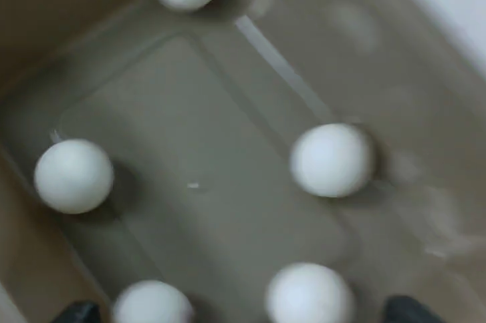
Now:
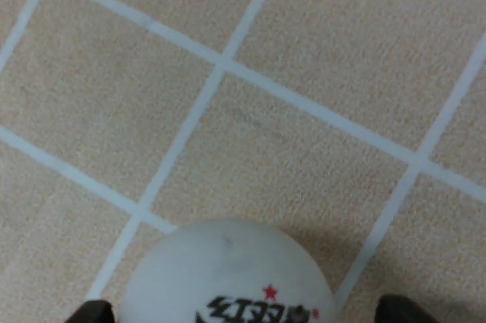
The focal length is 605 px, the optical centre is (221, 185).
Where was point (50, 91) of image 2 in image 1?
out of view
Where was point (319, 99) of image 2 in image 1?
out of view
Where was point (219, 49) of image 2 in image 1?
out of view
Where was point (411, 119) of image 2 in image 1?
out of view
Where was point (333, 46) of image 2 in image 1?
out of view
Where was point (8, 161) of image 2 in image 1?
out of view
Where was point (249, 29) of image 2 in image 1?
out of view
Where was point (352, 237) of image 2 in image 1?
out of view
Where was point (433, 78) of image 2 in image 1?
out of view
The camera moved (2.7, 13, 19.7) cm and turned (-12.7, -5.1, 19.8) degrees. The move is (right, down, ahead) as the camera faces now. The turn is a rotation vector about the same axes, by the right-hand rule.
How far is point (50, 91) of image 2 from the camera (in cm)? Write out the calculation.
In image 1: out of view, so can't triangulate
Depth by eye ≈ 14.4 cm
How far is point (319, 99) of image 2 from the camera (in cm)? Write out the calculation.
In image 1: out of view, so can't triangulate
Depth by eye ≈ 13.5 cm
